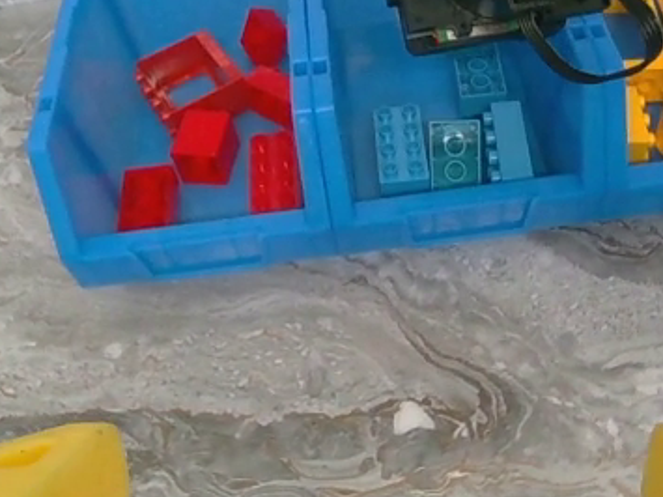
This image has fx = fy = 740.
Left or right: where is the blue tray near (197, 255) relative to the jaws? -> Left
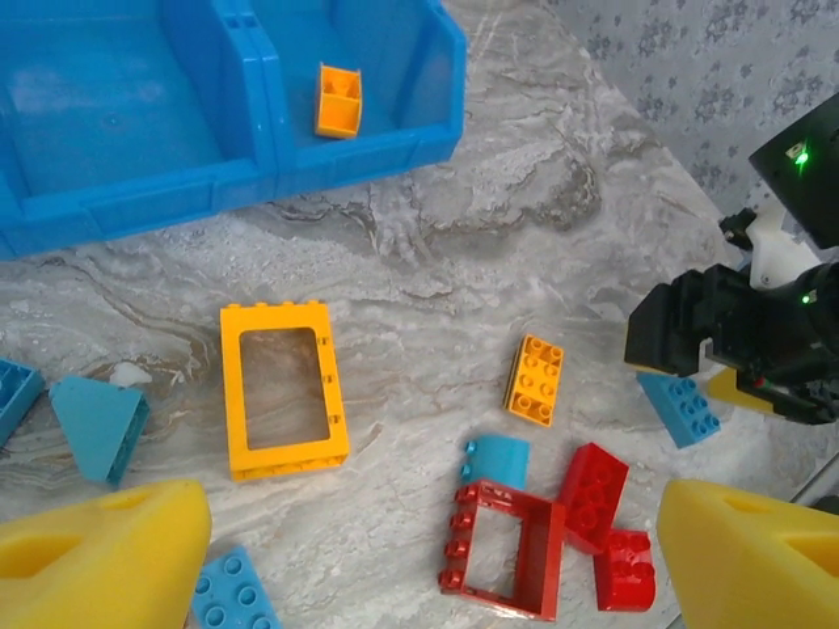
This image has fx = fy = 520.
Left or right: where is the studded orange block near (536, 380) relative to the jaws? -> Right
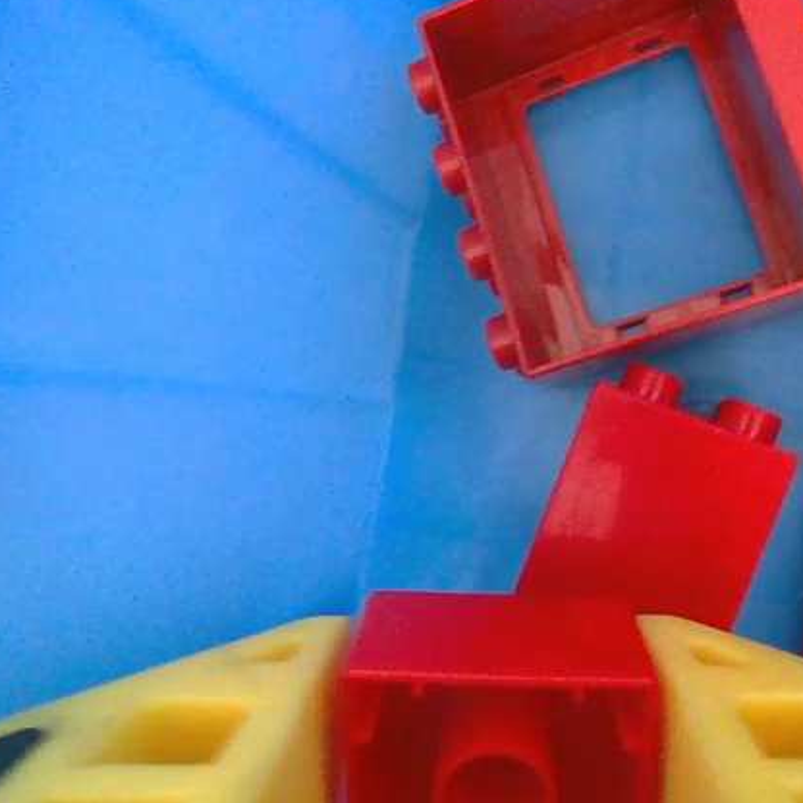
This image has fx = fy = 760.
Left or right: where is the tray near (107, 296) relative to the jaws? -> Left
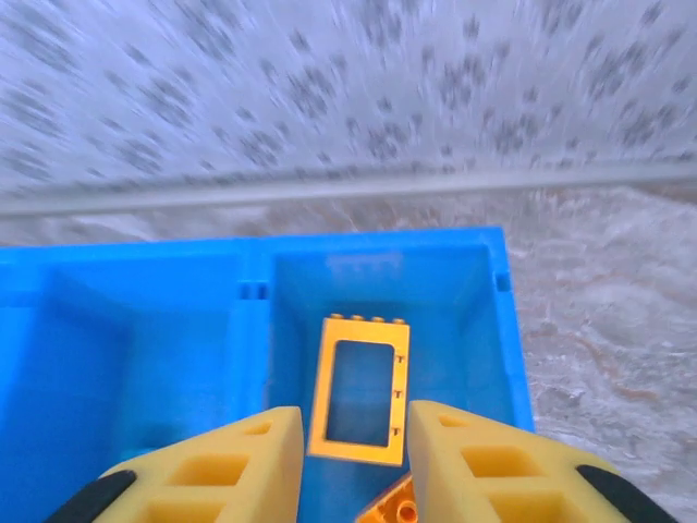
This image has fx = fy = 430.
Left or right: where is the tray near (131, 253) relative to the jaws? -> Left
